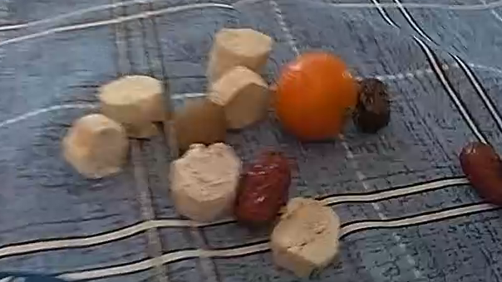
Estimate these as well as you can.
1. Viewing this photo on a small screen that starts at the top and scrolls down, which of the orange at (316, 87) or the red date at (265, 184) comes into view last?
the red date
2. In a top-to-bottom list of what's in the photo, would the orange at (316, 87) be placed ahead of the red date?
yes
